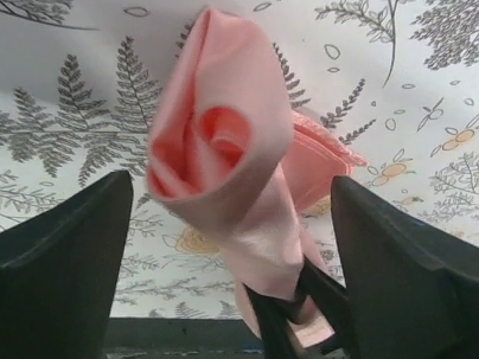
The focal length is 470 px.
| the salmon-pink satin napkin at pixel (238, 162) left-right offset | 0.3 centimetres right |
